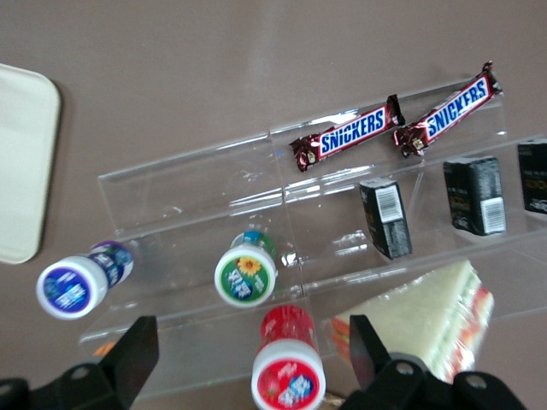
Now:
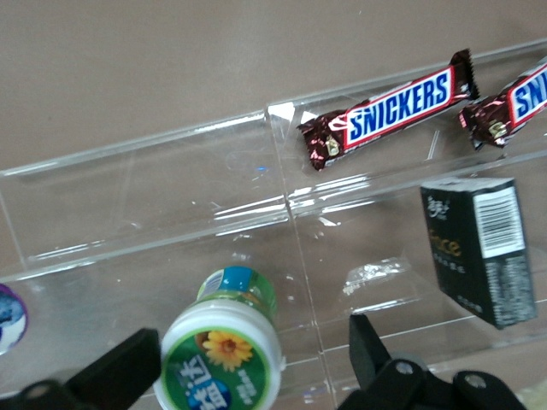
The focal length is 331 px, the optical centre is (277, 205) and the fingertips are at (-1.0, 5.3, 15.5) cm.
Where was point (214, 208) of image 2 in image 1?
[236, 197]
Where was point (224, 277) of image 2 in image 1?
[244, 236]
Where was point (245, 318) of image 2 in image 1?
[257, 252]
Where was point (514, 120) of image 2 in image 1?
[427, 138]
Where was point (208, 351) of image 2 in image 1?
[240, 267]
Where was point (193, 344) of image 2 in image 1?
[233, 264]
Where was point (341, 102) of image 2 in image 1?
[318, 127]
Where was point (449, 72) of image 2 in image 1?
[384, 109]
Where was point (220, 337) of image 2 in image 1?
[245, 260]
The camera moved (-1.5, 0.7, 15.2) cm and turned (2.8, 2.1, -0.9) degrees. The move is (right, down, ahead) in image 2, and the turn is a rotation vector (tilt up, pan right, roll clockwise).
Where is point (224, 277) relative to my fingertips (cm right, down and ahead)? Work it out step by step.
Same point in image 1: (244, 236)
Lens distortion: small
Without the rotation = (244, 236) rotated by (-2.8, -2.1, 0.9) degrees = (231, 252)
Disparity in y = 252 - 277 = -25 px
Pixels from centre = 252 - 205 = 47 px
Depth = (focal length * move down - pixels from centre * move ahead) / disparity = (331 * 0.7 - 47 * 15.2) / (-25) = (231.7 - 714.4) / (-25) = -482.7 / (-25) = 19.3 cm
Right of the camera = (x - centre x) * depth / focal length = (224 - 277) * 19.3 / 331 = -3.1 cm
Down from the camera = (y - centre y) * depth / focal length = (277 - 205) * 19.3 / 331 = 4.2 cm
Offset = (right, down, depth) - fingertips = (-3.1, 4.2, 19.3) - (-1.0, 5.3, 15.5) = (-2.1, -1.1, 3.8) cm
Between the fingers? no
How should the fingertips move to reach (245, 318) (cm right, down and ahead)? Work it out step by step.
Same point in image 1: (257, 252)
Lens distortion: small
Without the rotation = (257, 252) rotated by (-2.8, -2.1, 0.9) degrees = (244, 268)
Disparity in y = 268 - 318 = -50 px
Pixels from centre = 268 - 205 = 63 px
Depth = (focal length * move down - pixels from centre * move ahead) / disparity = (331 * 0.7 - 63 * 15.2) / (-50) = (231.7 - 957.6) / (-50) = -725.9 / (-50) = 14.5 cm
Right of the camera = (x - centre x) * depth / focal length = (245 - 277) * 14.5 / 331 = -1.4 cm
Down from the camera = (y - centre y) * depth / focal length = (318 - 205) * 14.5 / 331 = 5.0 cm
Offset = (right, down, depth) - fingertips = (-1.4, 5.0, 14.5) - (-1.0, 5.3, 15.5) = (-0.4, -0.3, -1.0) cm
Between the fingers? yes
